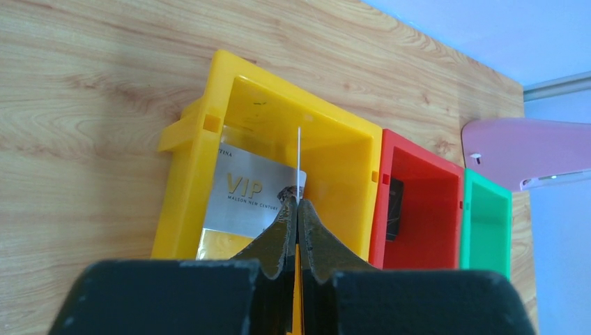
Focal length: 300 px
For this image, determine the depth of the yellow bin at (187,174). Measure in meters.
About 0.127 m.
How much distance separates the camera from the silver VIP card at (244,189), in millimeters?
About 198 mm.
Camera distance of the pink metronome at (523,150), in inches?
About 15.7 in.
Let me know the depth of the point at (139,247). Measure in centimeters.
About 17.8 cm.
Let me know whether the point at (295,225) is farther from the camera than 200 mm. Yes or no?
No.
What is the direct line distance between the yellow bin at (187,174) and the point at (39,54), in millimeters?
About 111 mm.
